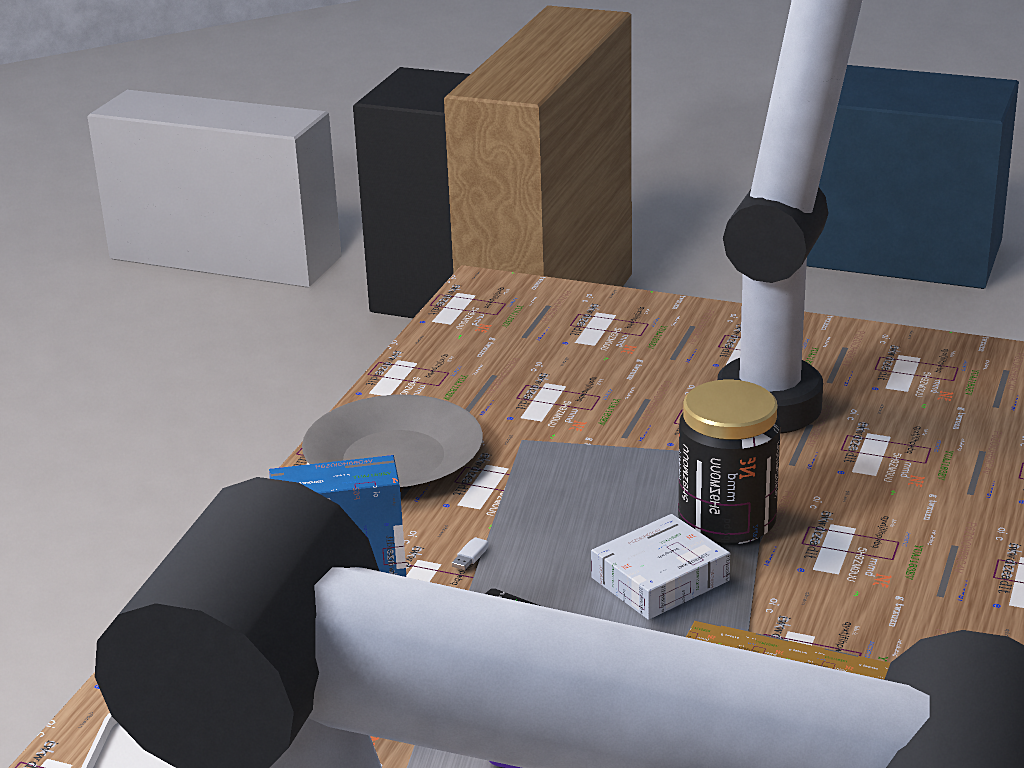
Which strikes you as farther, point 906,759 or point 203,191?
point 203,191

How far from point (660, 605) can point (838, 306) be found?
193.9cm

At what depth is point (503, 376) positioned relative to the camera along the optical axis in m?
1.76

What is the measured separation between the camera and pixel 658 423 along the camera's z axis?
1671mm

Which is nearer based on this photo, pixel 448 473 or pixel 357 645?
pixel 357 645

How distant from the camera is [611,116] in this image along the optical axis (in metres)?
3.13

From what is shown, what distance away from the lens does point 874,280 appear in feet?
11.00

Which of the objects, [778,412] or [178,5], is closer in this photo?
[778,412]

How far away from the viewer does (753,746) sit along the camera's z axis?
0.75 m

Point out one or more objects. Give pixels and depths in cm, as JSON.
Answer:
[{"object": "jar", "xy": [729, 461], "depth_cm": 144.8}, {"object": "box", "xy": [660, 566], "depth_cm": 142.2}]

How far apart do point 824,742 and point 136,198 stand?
9.380 feet

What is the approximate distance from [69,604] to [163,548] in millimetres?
172

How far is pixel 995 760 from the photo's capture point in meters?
0.74

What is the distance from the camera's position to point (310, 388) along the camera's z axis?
3072 mm

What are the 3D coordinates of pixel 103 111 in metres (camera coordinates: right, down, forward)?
(-0.757, -0.505, 3.402)

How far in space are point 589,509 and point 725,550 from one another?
0.15 metres

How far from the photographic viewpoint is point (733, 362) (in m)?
1.69

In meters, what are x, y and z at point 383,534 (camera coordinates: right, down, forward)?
(-0.092, 0.107, 1.307)
